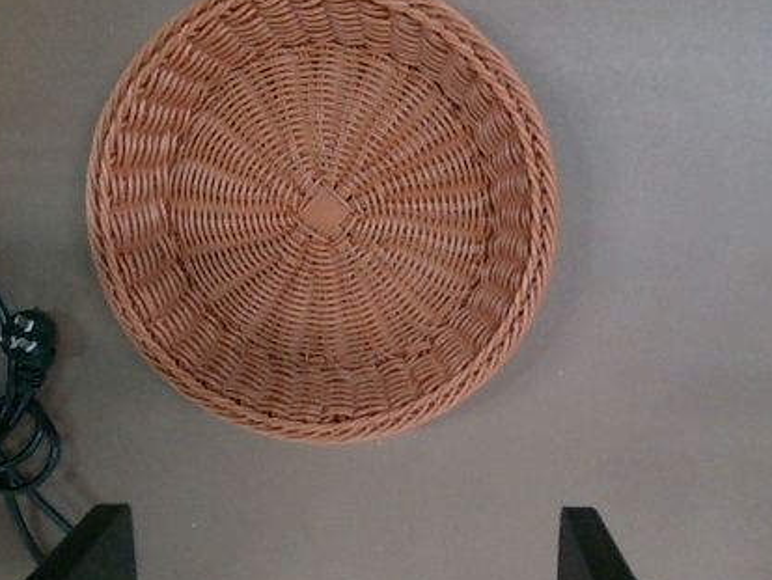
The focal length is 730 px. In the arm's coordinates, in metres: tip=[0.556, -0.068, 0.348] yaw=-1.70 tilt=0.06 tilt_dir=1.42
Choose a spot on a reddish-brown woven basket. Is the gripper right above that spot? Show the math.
Reddish-brown woven basket: at (323, 193)
Spot straight below the gripper: (414, 282)
Offset right in the image ≈ -0.059 m
Offset up in the image ≈ 0.061 m
Image right, in the arm's axes = (cos(yaw), sin(yaw)) = (cos(-1.70), sin(-1.70)) = (-0.129, -0.992)
Image up, in the arm's axes = (-sin(yaw), cos(yaw)) = (0.992, -0.129)
Move = offset right * image right + offset up * image up = -0.059 * (-0.129, -0.992) + 0.061 * (0.992, -0.129) = (0.068, 0.051) m
New position = tip + move = (0.556, -0.068) + (0.068, 0.051) = (0.624, -0.017) m
Length of the move = sqrt(0.068^2 + 0.051^2) = 0.085 m
Lined up (within 0.02 m)? 0.085 >= 0.02, so no
